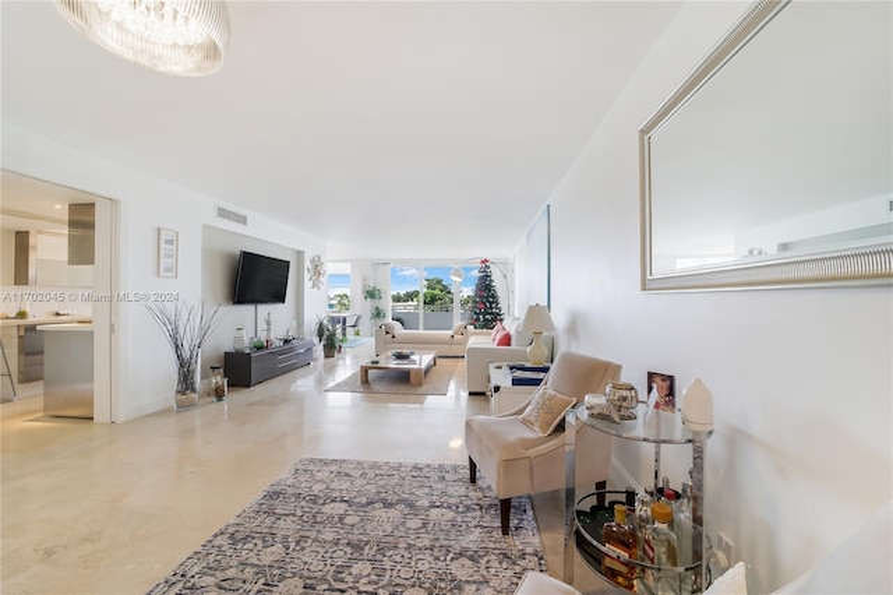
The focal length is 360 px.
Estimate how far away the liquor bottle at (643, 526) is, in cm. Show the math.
Edges: (642, 491), (644, 561)
Real size ≈ 26.0 cm
Size in pixels = √((644 - 642)² + (561 - 491)²) = 70 px
Depth = focal length × real size / size in pixels = 360 × 26.0 / 70 = 133.7 cm
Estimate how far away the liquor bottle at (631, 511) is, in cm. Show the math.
Edges: (630, 488), (630, 529)
Real size ≈ 16.9 cm
Size in pixels = 529 - 488 = 41 px
Depth = focal length × real size / size in pixels = 360 × 16.9 / 41 = 148.4 cm
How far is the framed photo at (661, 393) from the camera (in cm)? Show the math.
Edges: (661, 373), (661, 410)
Real size ≈ 17.2 cm
Size in pixels = 410 - 373 = 37 px
Depth = focal length × real size / size in pixels = 360 × 17.2 / 37 = 167.4 cm
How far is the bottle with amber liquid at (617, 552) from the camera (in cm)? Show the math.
Edges: (620, 504), (618, 586)
Real size ≈ 30.2 cm
Size in pixels = √((620 - 618)² + (586 - 504)²) = 82 px
Depth = focal length × real size / size in pixels = 360 × 30.2 / 82 = 132.6 cm
